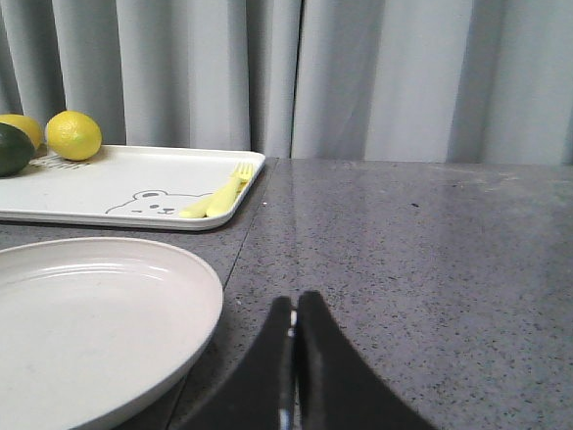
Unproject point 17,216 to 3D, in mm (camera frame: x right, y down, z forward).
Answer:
(-250, 2, 456)

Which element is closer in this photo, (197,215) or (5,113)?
(197,215)

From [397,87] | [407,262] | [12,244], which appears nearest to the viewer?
[407,262]

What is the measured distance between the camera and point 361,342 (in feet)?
0.962

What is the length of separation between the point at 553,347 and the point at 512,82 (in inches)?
19.26

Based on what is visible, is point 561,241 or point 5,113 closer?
point 561,241

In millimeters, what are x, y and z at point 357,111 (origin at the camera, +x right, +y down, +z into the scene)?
(104, -153, 707)

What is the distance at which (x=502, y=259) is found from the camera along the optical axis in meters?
0.403

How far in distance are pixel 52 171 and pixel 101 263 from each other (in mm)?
316

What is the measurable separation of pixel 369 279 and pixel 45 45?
627 mm

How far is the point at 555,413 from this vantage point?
240 millimetres

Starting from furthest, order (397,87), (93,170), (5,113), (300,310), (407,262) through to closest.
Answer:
(5,113) > (397,87) > (93,170) > (407,262) > (300,310)

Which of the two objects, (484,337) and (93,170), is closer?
(484,337)

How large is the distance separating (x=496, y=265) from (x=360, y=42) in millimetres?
401

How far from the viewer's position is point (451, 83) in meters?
0.663

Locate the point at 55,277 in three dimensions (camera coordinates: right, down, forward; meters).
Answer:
(-0.164, 0.044, 0.349)

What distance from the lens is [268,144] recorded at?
28.40 inches

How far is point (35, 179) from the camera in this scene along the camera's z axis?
22.95 inches

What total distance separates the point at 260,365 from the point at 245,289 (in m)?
0.272

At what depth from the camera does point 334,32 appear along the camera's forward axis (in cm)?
64.9

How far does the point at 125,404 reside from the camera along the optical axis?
205mm

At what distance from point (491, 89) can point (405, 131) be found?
0.132m

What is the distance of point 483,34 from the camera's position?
646 mm
